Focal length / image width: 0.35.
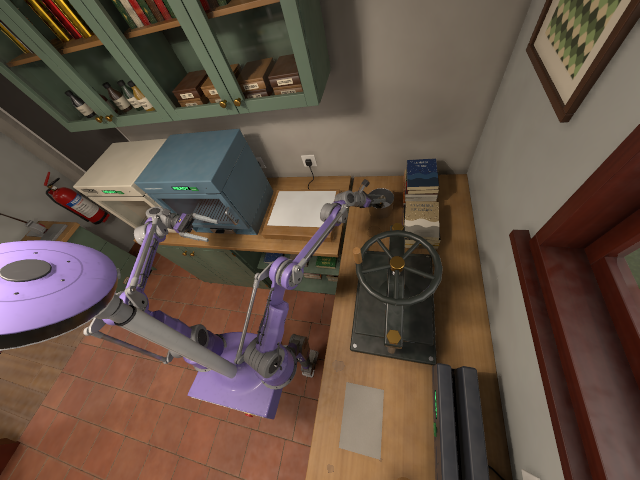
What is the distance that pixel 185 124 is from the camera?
4.686ft

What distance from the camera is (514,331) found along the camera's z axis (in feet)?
2.504

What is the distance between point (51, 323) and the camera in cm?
39.0

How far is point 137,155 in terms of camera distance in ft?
4.384

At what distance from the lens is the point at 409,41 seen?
35.58 inches

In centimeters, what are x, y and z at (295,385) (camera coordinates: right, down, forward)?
(-17.5, 103.8, 175.2)

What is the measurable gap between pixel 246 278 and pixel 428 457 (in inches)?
60.23

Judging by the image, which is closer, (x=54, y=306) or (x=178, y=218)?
(x=54, y=306)

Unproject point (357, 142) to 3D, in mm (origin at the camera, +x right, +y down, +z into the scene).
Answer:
(201, -522, 1315)

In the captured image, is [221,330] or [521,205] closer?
[521,205]

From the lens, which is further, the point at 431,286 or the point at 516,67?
the point at 516,67

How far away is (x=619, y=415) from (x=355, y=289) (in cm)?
79.0

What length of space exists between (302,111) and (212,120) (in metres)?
0.534

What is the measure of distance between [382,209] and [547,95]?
698 millimetres

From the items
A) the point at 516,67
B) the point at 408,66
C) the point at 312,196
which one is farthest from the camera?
the point at 312,196

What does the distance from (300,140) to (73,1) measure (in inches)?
36.08

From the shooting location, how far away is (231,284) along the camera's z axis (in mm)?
2186

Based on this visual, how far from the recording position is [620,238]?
20.28 inches

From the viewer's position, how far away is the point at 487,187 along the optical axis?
104.4cm

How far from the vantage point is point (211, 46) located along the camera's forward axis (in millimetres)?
803

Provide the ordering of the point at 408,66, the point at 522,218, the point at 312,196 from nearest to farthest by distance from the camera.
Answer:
the point at 522,218, the point at 408,66, the point at 312,196

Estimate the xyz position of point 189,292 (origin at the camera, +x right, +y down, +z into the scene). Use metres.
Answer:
(-1.259, 0.507, 2.368)

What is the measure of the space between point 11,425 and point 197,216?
281.9 cm
